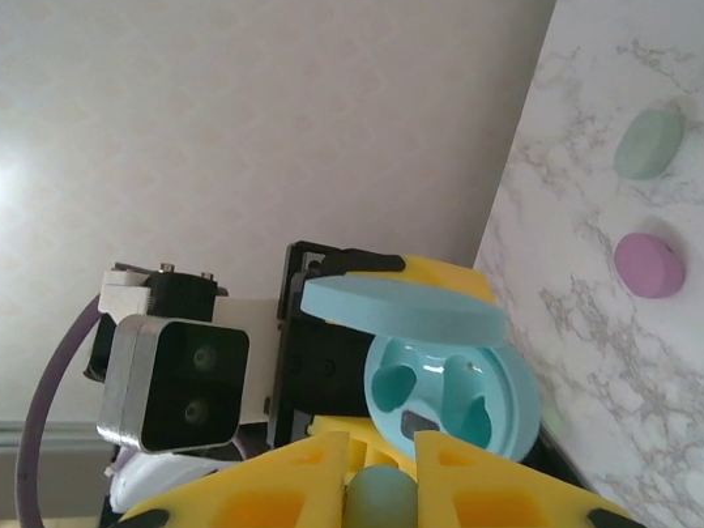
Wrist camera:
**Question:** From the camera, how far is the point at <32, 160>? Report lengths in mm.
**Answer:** around 604 millimeters

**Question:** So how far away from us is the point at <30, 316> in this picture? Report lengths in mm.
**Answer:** around 684 millimeters

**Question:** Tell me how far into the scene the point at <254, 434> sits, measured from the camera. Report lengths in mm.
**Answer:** around 223 millimeters

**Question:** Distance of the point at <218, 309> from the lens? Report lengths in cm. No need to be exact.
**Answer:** around 20 centimeters

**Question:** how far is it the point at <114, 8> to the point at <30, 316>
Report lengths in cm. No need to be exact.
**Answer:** around 40 centimeters

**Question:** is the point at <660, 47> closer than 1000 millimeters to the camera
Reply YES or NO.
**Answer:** YES

